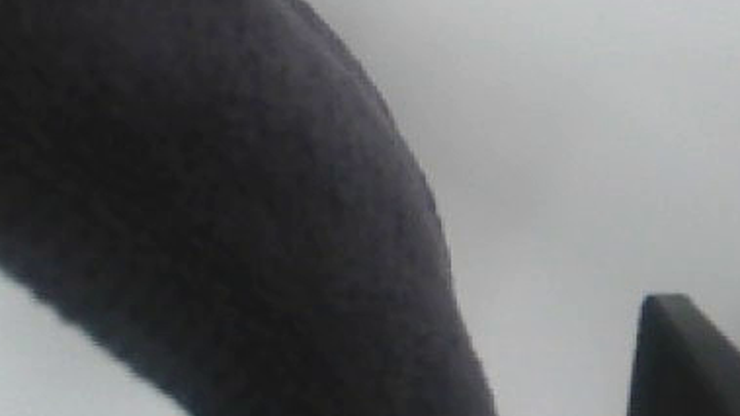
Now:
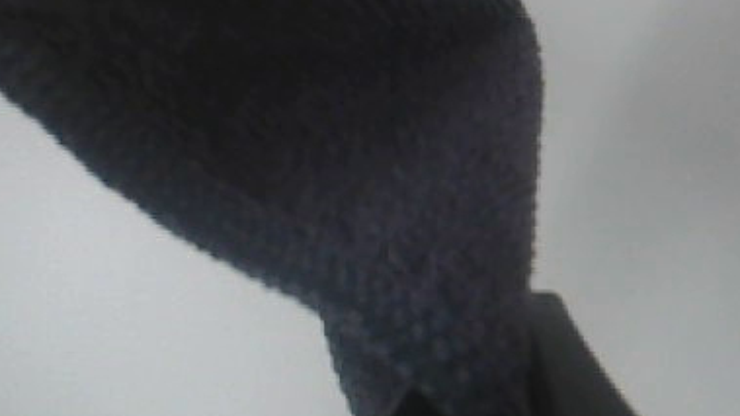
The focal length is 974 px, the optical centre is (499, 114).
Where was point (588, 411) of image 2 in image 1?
on the gripper
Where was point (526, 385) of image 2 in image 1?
on the gripper
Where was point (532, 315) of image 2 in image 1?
on the gripper
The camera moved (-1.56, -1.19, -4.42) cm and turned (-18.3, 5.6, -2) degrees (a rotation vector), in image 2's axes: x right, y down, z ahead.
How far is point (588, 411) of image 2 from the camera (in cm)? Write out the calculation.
Same point in image 1: it moves with the camera, so can't triangulate
Depth: about 8.9 cm
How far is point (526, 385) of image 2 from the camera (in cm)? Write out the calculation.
Same point in image 1: it moves with the camera, so can't triangulate
Depth: about 9.6 cm
